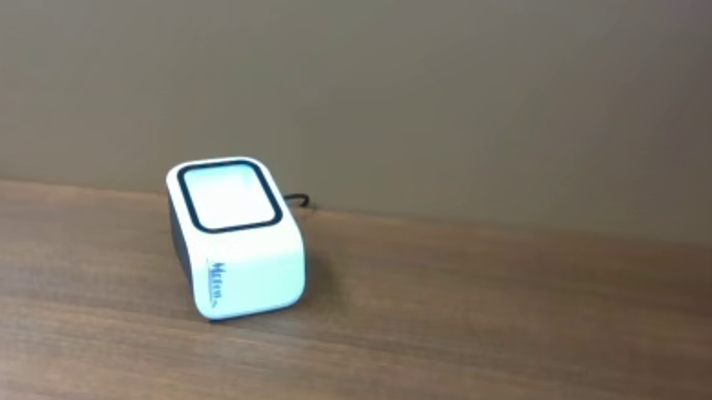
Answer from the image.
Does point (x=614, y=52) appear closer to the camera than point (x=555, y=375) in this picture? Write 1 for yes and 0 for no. 0
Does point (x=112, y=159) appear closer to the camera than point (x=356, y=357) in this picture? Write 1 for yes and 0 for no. 0
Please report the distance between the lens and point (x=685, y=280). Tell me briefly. It's 555 mm away.
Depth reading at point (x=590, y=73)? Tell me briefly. Point (x=590, y=73) sits about 569 mm away.
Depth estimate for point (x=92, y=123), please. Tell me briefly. Close to 625 mm.
